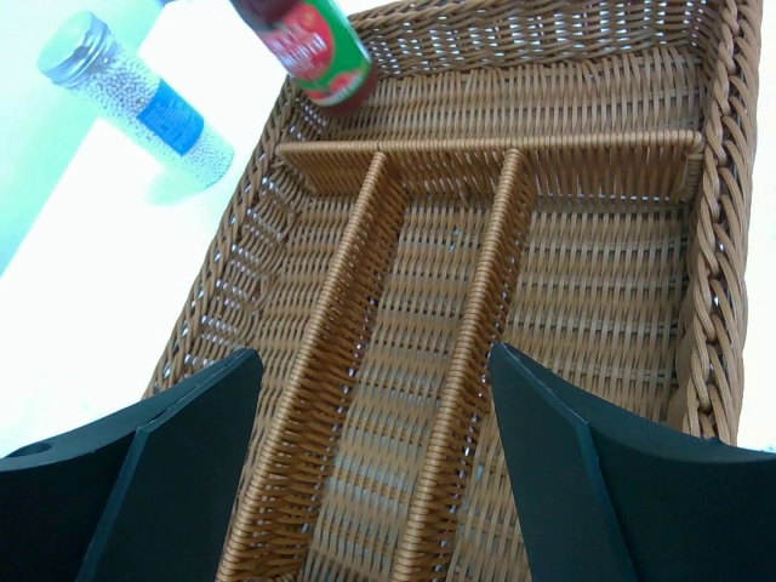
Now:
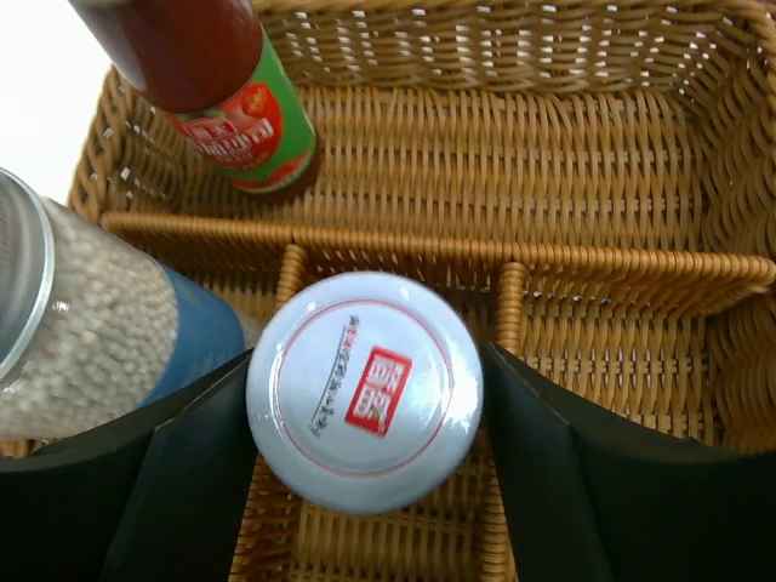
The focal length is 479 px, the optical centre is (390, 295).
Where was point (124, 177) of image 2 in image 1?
[291, 131]
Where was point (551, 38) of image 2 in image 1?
[578, 16]
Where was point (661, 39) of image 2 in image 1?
[664, 3]
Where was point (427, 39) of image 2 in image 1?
[490, 30]
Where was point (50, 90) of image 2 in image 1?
[258, 99]
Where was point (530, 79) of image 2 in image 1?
[568, 50]
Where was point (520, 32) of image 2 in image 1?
[555, 14]
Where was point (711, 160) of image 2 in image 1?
[708, 90]
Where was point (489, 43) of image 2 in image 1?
[534, 26]
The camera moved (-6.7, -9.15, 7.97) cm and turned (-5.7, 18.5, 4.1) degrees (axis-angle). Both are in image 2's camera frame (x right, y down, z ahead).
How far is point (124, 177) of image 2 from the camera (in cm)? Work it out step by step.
Match in image 1: (291, 131)
Lens distortion: small
With the camera's turn undone = (291, 131) rotated by (5.7, -18.5, -4.1) degrees = (86, 63)
Parallax in y = 63 - 177 = -114 px
Pixels from centre = 63 - 295 = -232 px
Depth = (focal length * move down - pixels from centre * move ahead) / parallax = (479 * (-9.15) - (-232) * 7.97) / (-114) = (-4382.85 - (-1849.04)) / (-114) = -2533.81 / (-114) = 22.2 cm
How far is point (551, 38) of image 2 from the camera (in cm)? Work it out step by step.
Match in image 1: (578, 16)
Lens distortion: small
With the camera's turn undone = (578, 16) rotated by (5.7, -18.5, -4.1) degrees = (399, -38)
Parallax in x = 399 - 551 = -152 px
Pixels from centre = 399 - 390 = 9 px
Depth = (focal length * move right - pixels from centre * move ahead) / parallax = (479 * (-6.7) - 9 * 7.97) / (-152) = (-3209.3 - 71.73) / (-152) = -3281.03 / (-152) = 21.6 cm
